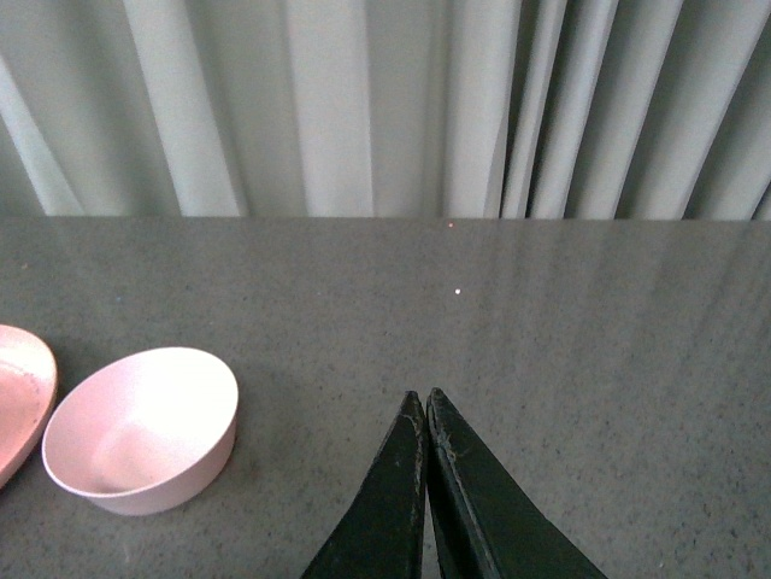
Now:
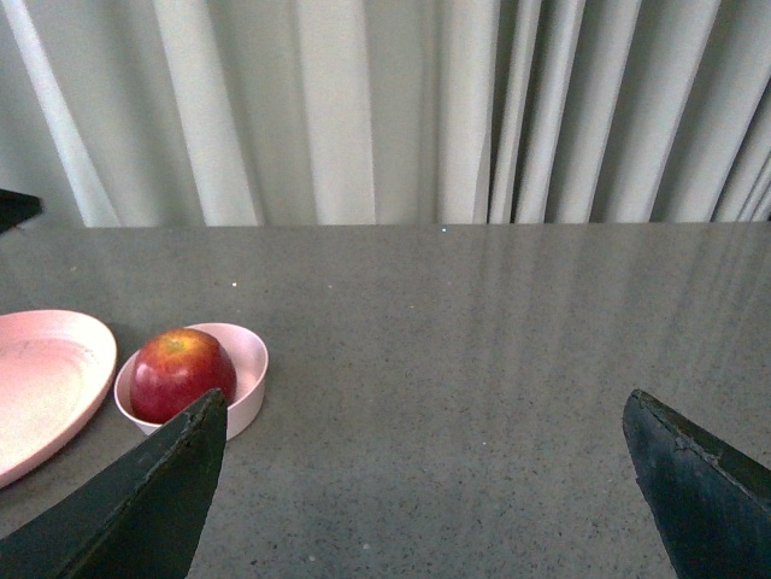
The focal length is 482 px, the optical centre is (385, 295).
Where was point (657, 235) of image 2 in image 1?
[693, 236]
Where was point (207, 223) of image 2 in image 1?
[182, 212]
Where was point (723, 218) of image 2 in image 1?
[766, 216]
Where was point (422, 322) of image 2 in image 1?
[426, 341]
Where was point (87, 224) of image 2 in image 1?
[46, 211]
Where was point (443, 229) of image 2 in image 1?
[450, 225]
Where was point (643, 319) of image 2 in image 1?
[685, 340]
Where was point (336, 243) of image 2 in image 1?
[329, 239]
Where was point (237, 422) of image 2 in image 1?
[200, 479]
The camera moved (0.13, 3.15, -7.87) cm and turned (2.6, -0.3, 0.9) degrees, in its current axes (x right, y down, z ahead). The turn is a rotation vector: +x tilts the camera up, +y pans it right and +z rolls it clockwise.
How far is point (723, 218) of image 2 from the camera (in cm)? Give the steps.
Same point in image 1: (766, 216)
Lens distortion: small
Corrected for the turn = (766, 216) rotated by (-2.6, 0.3, -0.9) degrees = (766, 232)
Shift in x = 766 - 723 = 43 px
Pixels from centre = 766 - 385 = 381 px
Depth = (focal length · move right - pixels from centre · move ahead) / shift = (482 · 0.13 - 381 · (-7.87)) / 43 = (62.66 - (-2998.47)) / 43 = 3061.13 / 43 = 71.2 cm
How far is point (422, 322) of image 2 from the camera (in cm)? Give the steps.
Same point in image 1: (426, 341)
Lens distortion: small
Corrected for the turn = (426, 341) rotated by (-2.6, 0.3, -0.9) degrees = (430, 363)
Shift in y = 363 - 322 = 41 px
Pixels from centre = 363 - 295 = 68 px
Depth = (focal length · move down - pixels from centre · move ahead) / shift = (482 · 3.15 - 68 · (-7.87)) / 41 = (1518.3 - (-535.16)) / 41 = 2053.46 / 41 = 50.1 cm
